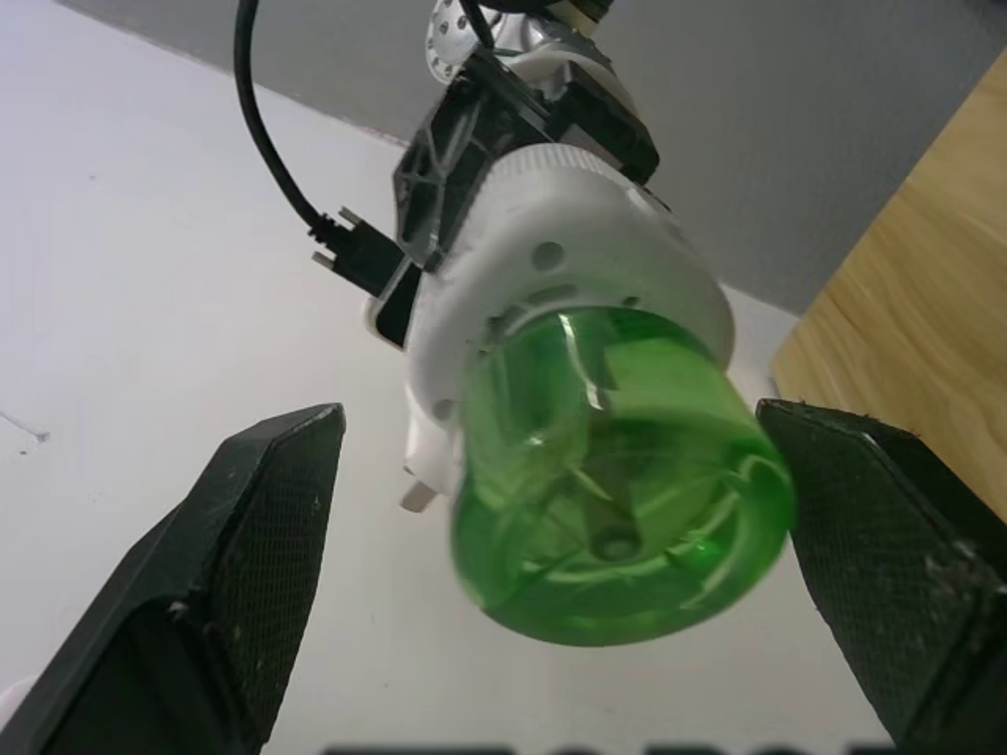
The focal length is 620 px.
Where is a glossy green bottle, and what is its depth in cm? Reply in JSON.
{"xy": [655, 522], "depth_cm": 8.0}
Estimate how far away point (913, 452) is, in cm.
7.2
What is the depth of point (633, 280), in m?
0.102
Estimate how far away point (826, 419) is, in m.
0.082
